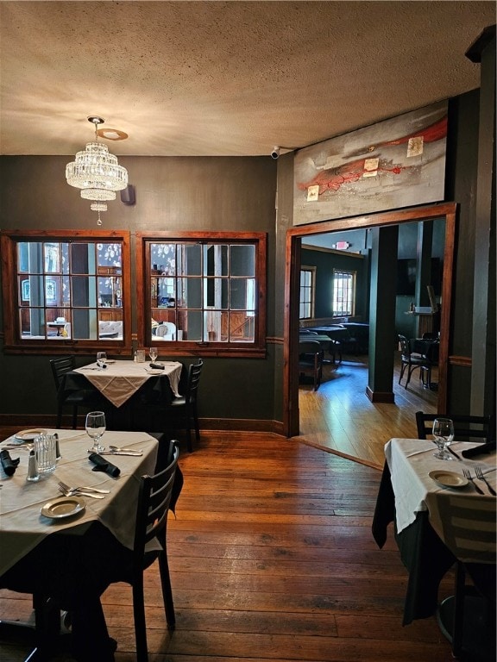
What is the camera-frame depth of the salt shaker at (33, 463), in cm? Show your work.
Opposite edges: (34, 448), (32, 482)
Physical size across the line of sight: about 12.8 cm
Size in pixels = sqrt((34 - 32)^2 + (482 - 448)^2) = 34 px
Focal length: about 400 px
Depth = focal length * physical size / size in pixels = 400 * 12.8 / 34 = 150.6 cm
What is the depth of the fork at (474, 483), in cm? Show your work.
Opposite edges: (463, 469), (481, 494)
Physical size across the line of sight: about 12.3 cm
Size in pixels = sqrt((481 - 463)^2 + (494 - 469)^2) = 31 px
Depth = focal length * physical size / size in pixels = 400 * 12.3 / 31 = 158.7 cm
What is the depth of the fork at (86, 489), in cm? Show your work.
Opposite edges: (57, 484), (109, 493)
Physical size across the line of sight: about 19.0 cm
Size in pixels = sqrt((109 - 57)^2 + (493 - 484)^2) = 53 px
Depth = focal length * physical size / size in pixels = 400 * 19.0 / 53 = 143.4 cm
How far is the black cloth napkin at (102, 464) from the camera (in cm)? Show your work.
Opposite edges: (88, 459), (120, 472)
Physical size across the line of sight: about 14.0 cm
Size in pixels = sqrt((120 - 88)^2 + (472 - 459)^2) = 35 px
Depth = focal length * physical size / size in pixels = 400 * 14.0 / 35 = 160.0 cm
